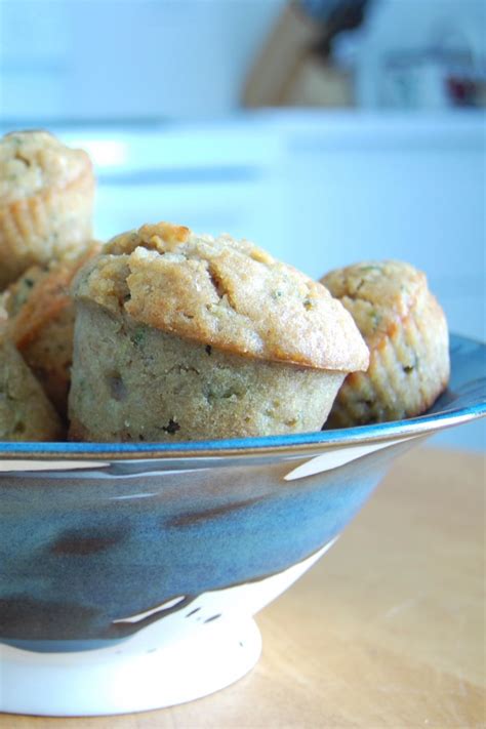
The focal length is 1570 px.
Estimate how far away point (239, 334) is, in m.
0.361
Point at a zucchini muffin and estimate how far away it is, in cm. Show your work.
Location: (203, 341)
Edges: (76, 335), (367, 352)
Size in pixels = sqrt((367 - 76)^2 + (352 - 335)^2) = 291 px
Real size: about 6.9 cm
Distance from the camera = focal length * real size / size in pixels = 1570 * 6.9 / 291 = 37.2 cm
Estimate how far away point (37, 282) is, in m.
0.435
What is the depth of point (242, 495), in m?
0.358
